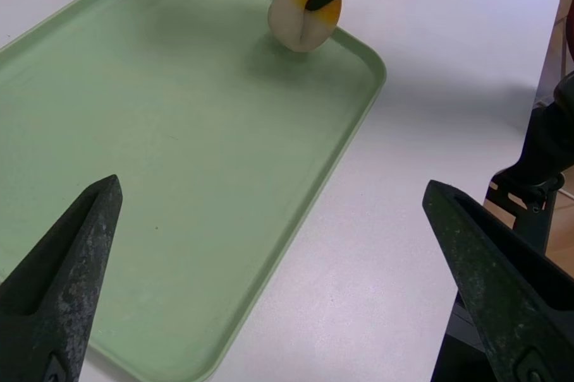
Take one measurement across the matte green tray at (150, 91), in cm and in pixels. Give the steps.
Physical size: about 27.0 cm
Edge pixels: (0, 50), (291, 237)
Size in pixels = sqrt((291 - 0)^2 + (237 - 50)^2) = 346 px
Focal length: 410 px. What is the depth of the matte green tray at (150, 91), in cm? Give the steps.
Depth = focal length * physical size / size in pixels = 410 * 27.0 / 346 = 32.0 cm
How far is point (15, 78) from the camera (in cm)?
31.7
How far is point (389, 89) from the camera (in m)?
0.418
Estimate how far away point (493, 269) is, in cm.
9.0
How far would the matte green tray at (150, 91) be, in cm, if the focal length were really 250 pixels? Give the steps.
Depth = focal length * physical size / size in pixels = 250 * 27.0 / 346 = 19.5 cm
